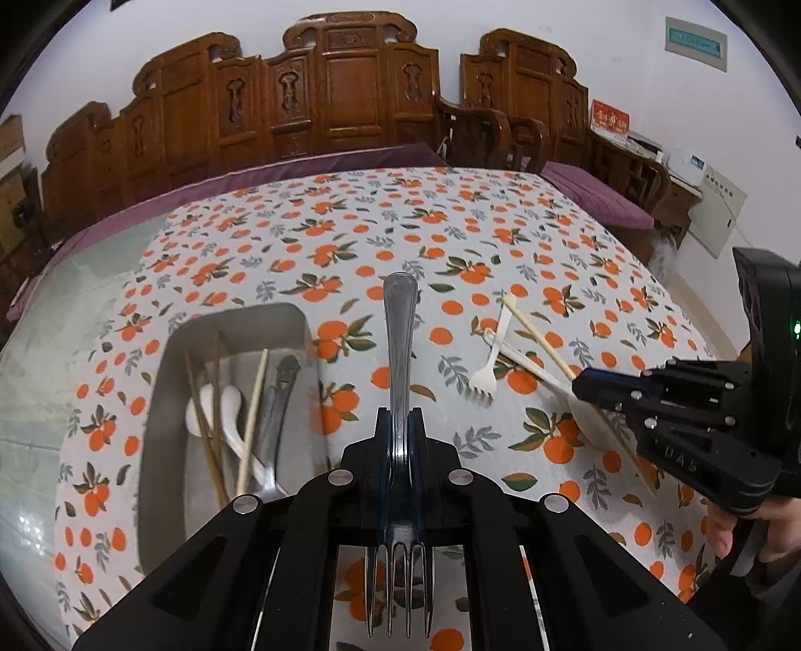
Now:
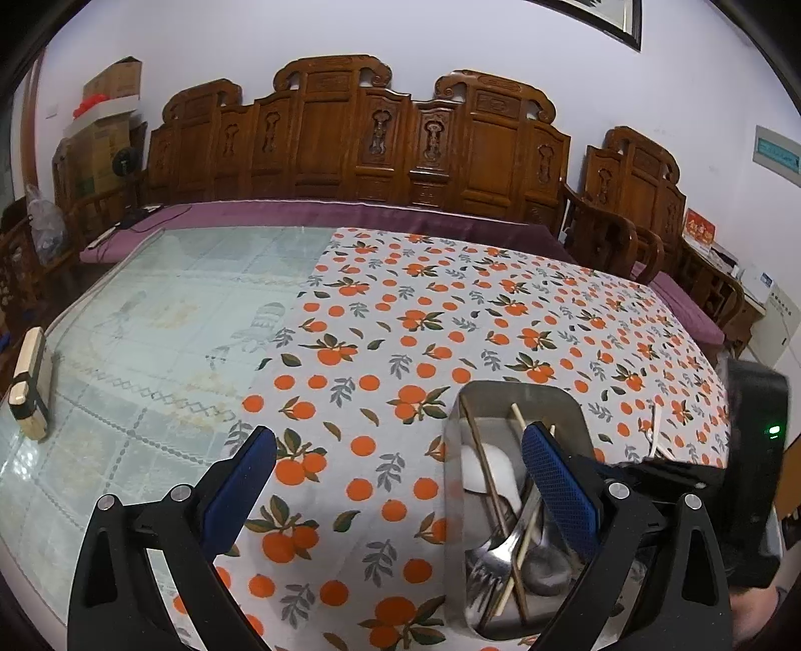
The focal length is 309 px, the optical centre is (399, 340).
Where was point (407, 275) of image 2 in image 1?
[217, 231]
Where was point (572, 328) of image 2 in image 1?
[389, 230]
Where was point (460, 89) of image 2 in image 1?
[310, 35]
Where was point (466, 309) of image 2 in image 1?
[260, 246]
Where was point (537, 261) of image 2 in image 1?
[375, 174]
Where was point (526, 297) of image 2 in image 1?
[339, 213]
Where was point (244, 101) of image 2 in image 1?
[112, 116]
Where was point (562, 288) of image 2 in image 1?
[397, 192]
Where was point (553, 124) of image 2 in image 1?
[416, 41]
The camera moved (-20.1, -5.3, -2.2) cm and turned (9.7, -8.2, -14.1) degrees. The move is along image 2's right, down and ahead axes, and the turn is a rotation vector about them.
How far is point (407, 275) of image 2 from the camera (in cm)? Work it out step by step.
Same point in image 1: (217, 231)
Lens distortion: too large to triangulate
Estimated depth ≈ 49.5 cm
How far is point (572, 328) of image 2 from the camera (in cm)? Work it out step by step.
Same point in image 1: (389, 230)
Lens distortion: too large to triangulate
Estimated depth ≈ 43.6 cm
